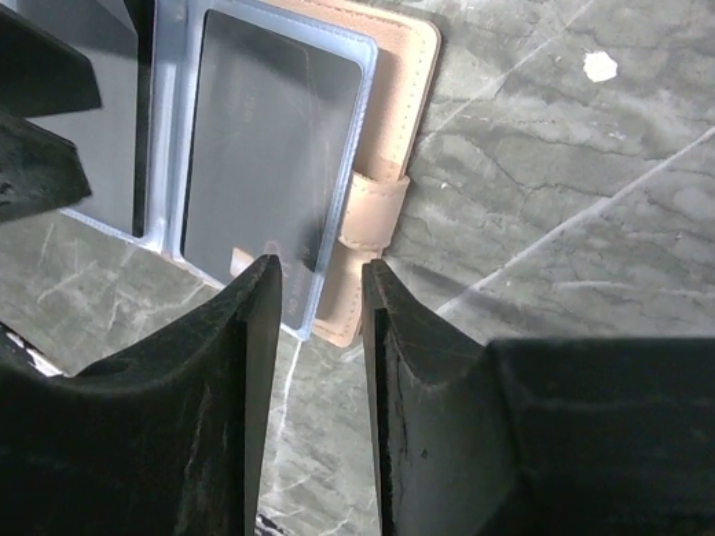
1. Operator question: is the tan card holder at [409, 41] to the gripper's left in this view?
A) Yes B) No
B) No
2. From the fingertips, how far forward (along the gripper axis) is the tan card holder?
A) 3.5 cm B) 11.1 cm C) 6.2 cm
A) 3.5 cm
